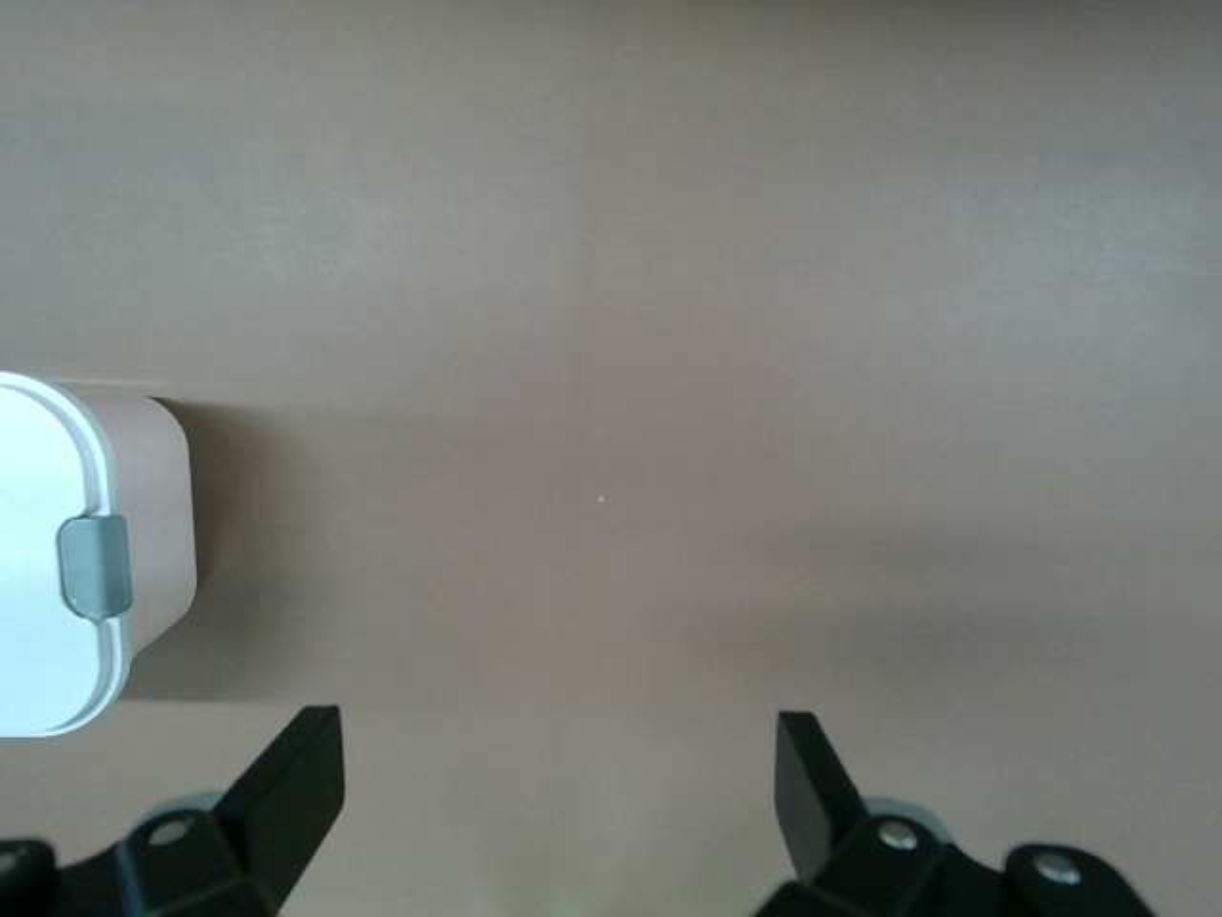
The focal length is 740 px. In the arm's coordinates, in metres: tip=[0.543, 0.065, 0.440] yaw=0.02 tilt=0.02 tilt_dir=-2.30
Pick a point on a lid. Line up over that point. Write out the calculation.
Lid: pixel (65, 568)
Where the gripper would land: (603, 465)
Offset right in the picture ≈ -0.330 m
Offset up in the picture ≈ -0.038 m
Picture right, in the arm's axes = (cos(yaw), sin(yaw)) = (cos(0.02), sin(0.02)) = (1.000, 0.020)
Picture up, in the arm's axes = (-sin(yaw), cos(yaw)) = (-0.020, 1.000)
Move = offset right × picture right + offset up × picture up = -0.330 × (1.000, 0.020) + (-0.038) × (-0.020, 1.000) = (-0.329, -0.045) m
New position = tip + move = (0.543, 0.065) + (-0.329, -0.045) = (0.214, 0.020) m
Length of the move = √((-0.329)² + (-0.045)²) = 0.332 m
Lined up before moving (within 0.02 m)? 0.332 ≥ 0.02, so no
